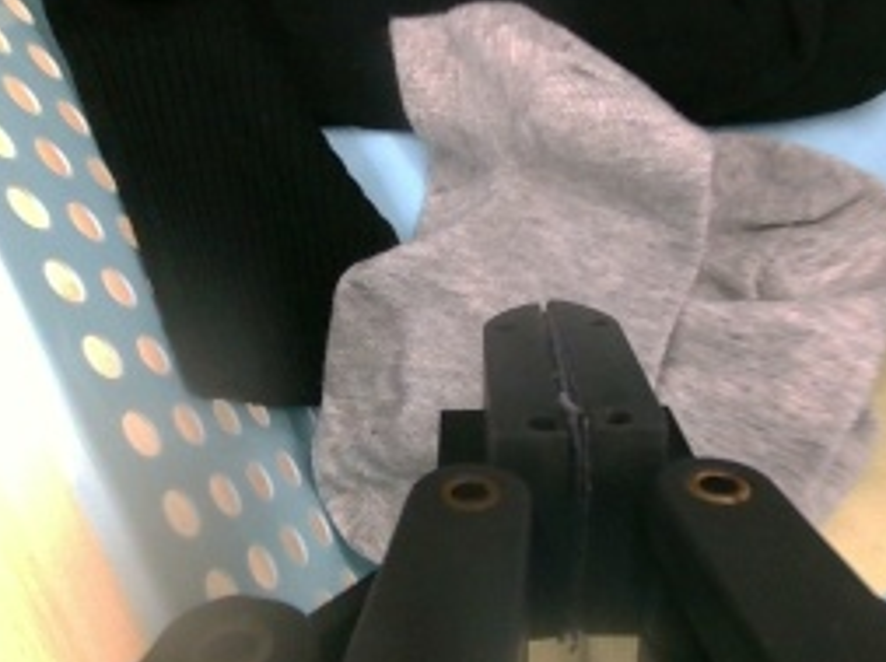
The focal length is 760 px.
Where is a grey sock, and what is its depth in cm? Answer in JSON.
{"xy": [761, 316], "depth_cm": 12.8}
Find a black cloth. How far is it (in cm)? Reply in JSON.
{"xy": [772, 5], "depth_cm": 16.8}
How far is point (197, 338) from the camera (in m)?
0.156
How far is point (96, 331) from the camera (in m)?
0.133
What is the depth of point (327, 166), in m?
0.186
